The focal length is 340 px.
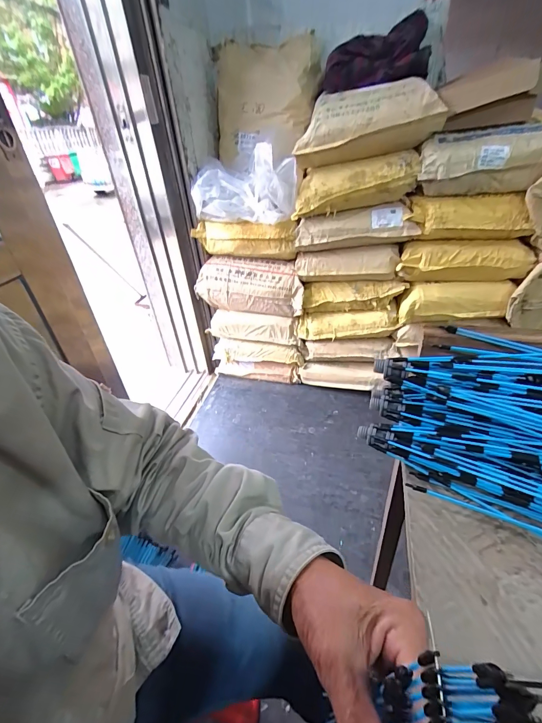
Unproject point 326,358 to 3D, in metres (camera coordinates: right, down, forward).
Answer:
(0.246, -0.013, 1.491)

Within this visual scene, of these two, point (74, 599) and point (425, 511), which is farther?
point (425, 511)

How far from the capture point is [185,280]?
144.4 centimetres

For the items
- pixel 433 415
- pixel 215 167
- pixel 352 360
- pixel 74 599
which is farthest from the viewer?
pixel 352 360

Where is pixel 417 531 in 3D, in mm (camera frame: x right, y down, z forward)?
(131, 152, 303)

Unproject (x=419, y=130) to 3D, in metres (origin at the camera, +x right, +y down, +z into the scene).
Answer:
(0.448, -0.696, 1.016)

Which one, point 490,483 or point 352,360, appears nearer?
point 490,483

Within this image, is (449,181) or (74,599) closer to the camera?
(74,599)

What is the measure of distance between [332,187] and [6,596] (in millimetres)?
1203

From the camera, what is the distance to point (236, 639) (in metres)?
0.399

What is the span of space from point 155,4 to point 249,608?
4.749 ft

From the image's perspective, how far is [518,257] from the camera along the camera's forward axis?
1126 mm

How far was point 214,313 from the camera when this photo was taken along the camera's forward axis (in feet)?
5.023

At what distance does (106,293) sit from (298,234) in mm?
1385

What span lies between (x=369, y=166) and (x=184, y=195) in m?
0.660

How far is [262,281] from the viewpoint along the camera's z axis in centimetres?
138.6

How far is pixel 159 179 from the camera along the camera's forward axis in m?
1.231

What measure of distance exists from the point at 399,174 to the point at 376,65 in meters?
0.436

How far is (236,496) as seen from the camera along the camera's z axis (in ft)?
0.905

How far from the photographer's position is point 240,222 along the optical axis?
1264 millimetres

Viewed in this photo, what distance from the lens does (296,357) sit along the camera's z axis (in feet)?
5.000

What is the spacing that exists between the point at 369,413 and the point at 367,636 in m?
1.287

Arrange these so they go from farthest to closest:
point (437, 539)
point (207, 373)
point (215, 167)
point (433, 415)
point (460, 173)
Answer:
point (207, 373)
point (215, 167)
point (460, 173)
point (433, 415)
point (437, 539)
